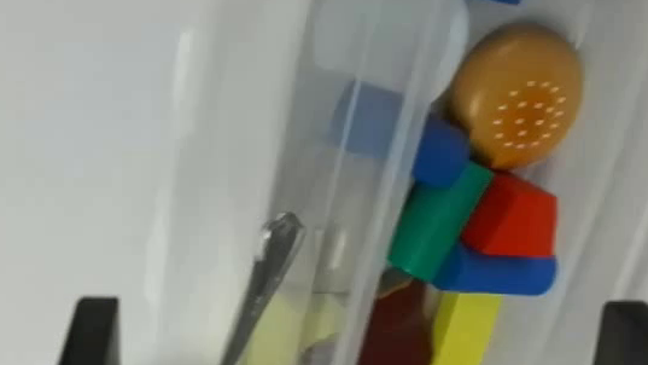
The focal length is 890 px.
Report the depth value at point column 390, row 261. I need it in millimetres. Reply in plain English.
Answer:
Somewhere near 424 millimeters.
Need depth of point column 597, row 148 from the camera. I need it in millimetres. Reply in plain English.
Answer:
Its depth is about 484 millimeters.
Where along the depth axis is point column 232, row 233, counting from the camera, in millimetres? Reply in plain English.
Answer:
Maybe 404 millimeters.
